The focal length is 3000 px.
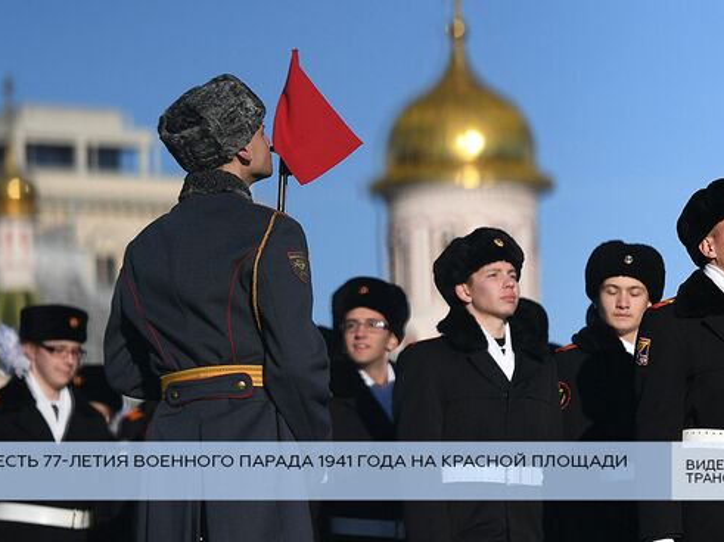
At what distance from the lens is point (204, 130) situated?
9647mm

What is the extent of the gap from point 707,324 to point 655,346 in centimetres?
20

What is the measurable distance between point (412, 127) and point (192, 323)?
2699 inches

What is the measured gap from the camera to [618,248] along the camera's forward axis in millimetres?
12909

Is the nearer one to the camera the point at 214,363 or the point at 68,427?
the point at 214,363

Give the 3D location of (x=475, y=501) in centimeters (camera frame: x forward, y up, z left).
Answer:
(1178, -91, -45)

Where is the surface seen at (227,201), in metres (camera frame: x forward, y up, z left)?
(9.69, 0.23, 0.43)

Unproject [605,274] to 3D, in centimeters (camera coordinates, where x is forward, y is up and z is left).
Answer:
(1293, -2, -105)

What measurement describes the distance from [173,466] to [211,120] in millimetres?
1121

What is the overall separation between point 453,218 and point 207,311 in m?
68.3

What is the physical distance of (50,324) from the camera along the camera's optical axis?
14.0m

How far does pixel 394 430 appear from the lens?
12.6m

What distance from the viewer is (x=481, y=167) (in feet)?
260

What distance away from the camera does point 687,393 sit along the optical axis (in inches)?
430

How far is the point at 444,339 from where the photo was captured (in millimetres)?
12165

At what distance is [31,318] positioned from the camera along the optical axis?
14168 millimetres

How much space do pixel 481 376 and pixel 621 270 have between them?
1157 mm

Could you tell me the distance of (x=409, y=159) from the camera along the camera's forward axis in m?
77.7

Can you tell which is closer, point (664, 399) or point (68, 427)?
point (664, 399)

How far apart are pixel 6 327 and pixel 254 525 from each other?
7.24m
